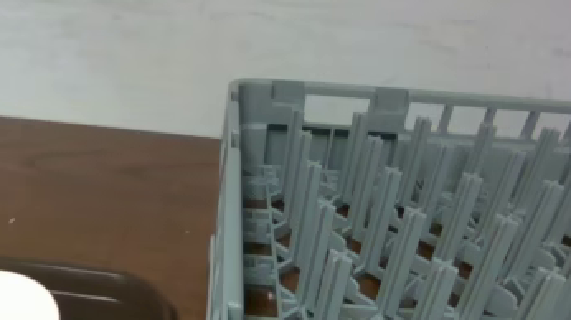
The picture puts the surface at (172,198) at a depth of 18.9 inches.
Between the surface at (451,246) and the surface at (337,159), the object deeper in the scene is the surface at (337,159).
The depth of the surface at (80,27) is 22.0 inches.
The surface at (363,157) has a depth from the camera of 19.9 inches.
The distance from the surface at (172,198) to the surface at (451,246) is 9.2 inches.
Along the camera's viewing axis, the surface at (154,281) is 14.6 inches out.
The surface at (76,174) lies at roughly 19.6 inches from the camera.
